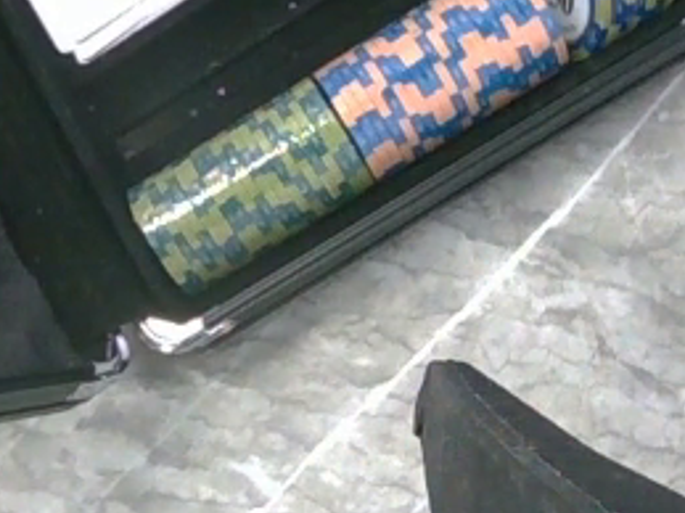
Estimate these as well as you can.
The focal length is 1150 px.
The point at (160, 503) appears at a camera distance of 372 mm.
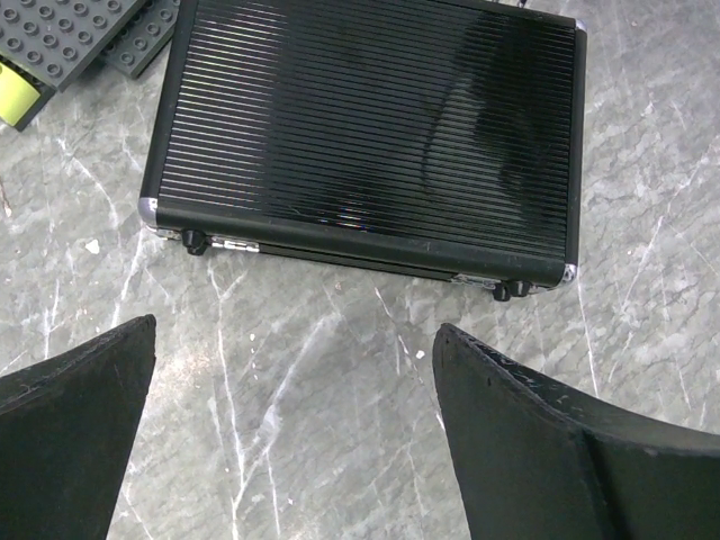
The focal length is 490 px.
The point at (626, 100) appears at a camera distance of 455 mm.
